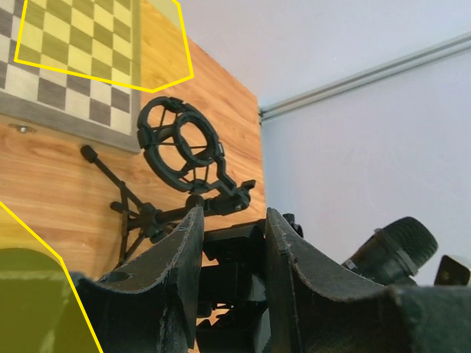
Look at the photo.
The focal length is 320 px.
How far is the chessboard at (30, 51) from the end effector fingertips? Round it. 0.34 m
